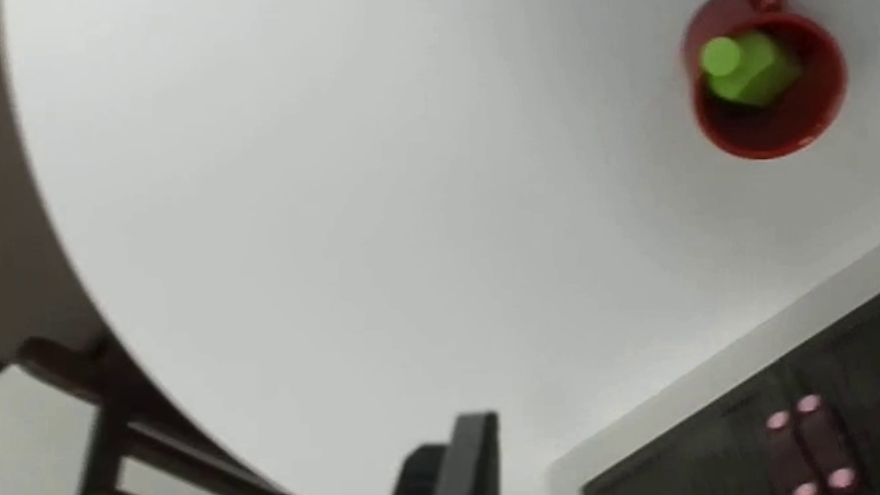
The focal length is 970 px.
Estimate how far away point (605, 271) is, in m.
0.76
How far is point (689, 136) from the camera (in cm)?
69.4
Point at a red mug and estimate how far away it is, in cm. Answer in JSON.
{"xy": [755, 132], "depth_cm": 60.7}
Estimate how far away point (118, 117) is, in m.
0.66
